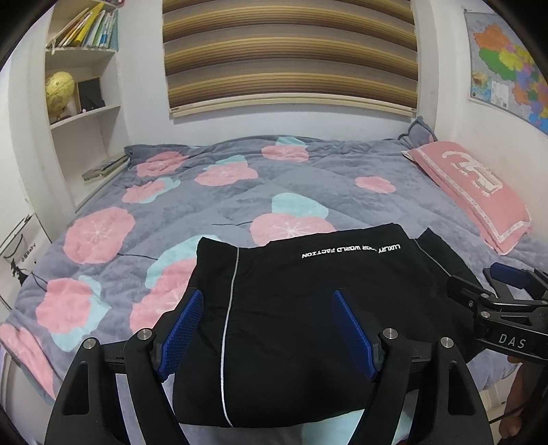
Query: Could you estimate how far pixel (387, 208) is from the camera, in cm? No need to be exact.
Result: Approx. 58 centimetres.
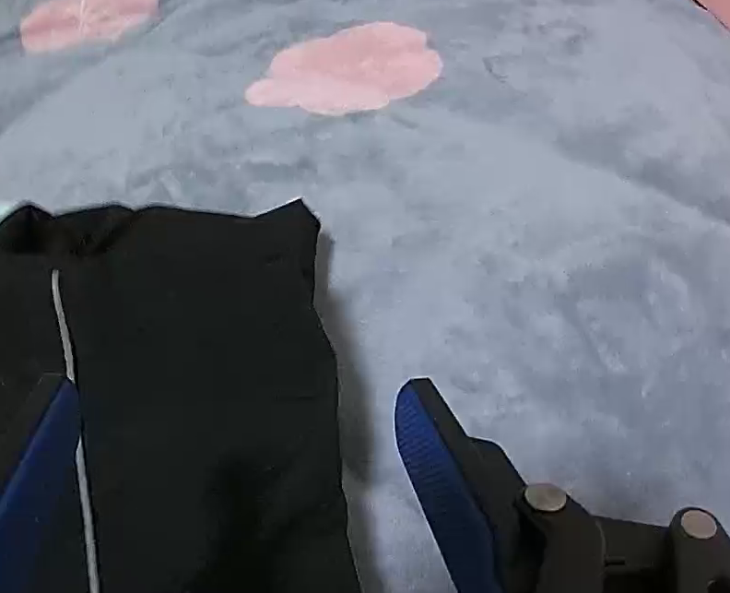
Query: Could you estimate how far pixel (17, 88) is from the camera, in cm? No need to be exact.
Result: Approx. 53 centimetres.
